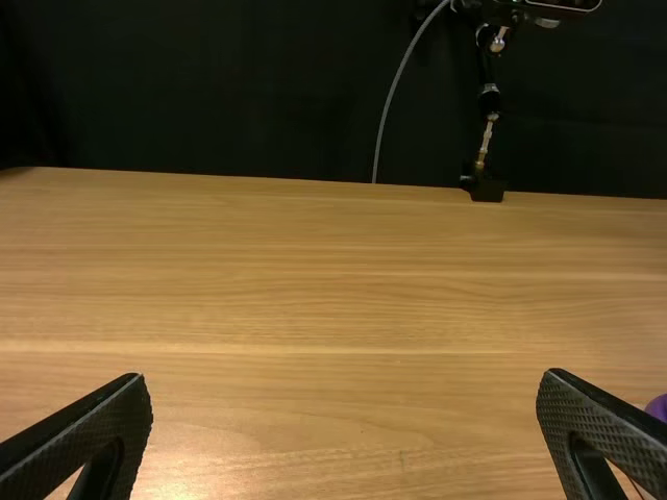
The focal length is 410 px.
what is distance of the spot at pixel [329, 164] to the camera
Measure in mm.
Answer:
680mm
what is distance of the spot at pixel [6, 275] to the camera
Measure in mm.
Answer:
354mm
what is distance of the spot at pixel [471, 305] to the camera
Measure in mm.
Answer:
374mm
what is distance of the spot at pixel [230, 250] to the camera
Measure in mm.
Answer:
421mm
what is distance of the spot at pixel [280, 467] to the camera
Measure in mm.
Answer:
227mm
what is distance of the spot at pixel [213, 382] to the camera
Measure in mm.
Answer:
274mm
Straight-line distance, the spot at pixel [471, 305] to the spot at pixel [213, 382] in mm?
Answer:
233mm
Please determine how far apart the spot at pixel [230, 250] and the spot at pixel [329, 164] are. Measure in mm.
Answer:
311mm
